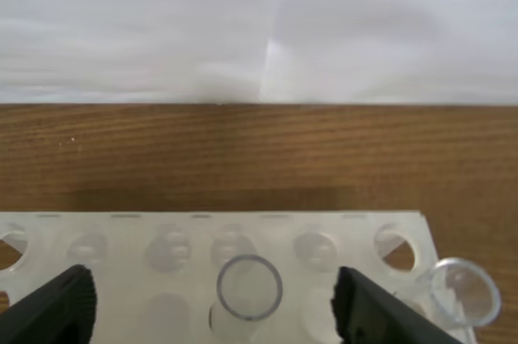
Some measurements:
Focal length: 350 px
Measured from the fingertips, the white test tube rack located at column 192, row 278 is 37mm away.
